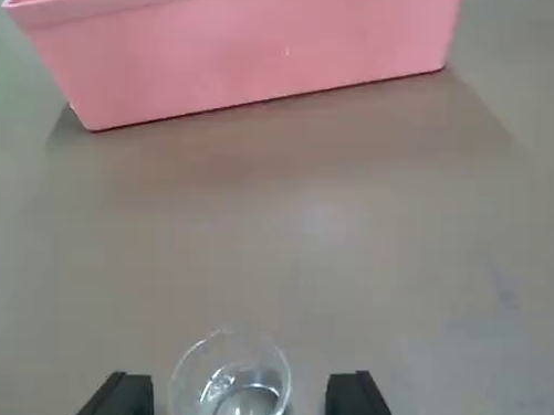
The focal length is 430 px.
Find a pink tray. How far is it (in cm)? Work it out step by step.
Location: (139, 51)
Opposite edges: (41, 55), (446, 55)
Size in pixels = 446 - 41 = 405 px
Real size ≈ 29.9 cm
Distance from the camera = focal length * real size / size in pixels = 430 * 29.9 / 405 = 31.7 cm
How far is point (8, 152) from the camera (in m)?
0.357
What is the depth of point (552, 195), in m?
0.231
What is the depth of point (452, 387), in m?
0.169
